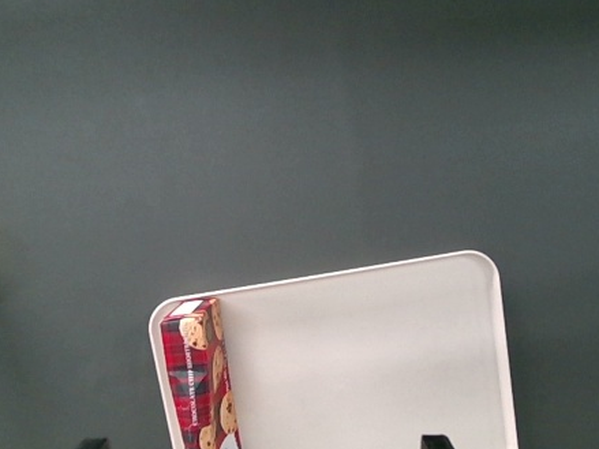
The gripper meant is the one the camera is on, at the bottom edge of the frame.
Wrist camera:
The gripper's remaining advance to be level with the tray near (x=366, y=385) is 14.9 inches.
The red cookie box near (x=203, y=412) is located 12.7 inches from the end effector's fingertips.
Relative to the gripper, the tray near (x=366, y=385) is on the right.
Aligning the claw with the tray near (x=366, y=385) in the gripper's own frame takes 3.3 inches to the right and 5.3 inches down.
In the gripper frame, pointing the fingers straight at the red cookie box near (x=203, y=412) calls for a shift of 2.9 inches to the left and 4.9 inches down.
